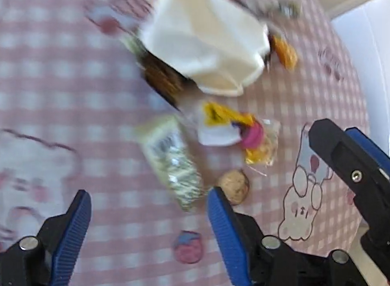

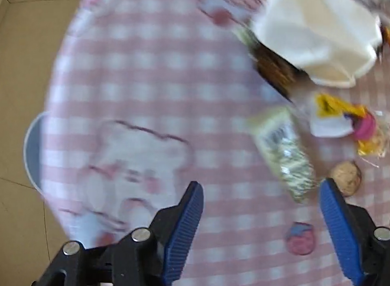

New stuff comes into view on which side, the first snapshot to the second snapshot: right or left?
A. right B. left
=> B
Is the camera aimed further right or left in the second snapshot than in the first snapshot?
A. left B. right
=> A
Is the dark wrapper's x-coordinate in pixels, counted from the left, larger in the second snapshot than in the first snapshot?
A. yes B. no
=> A
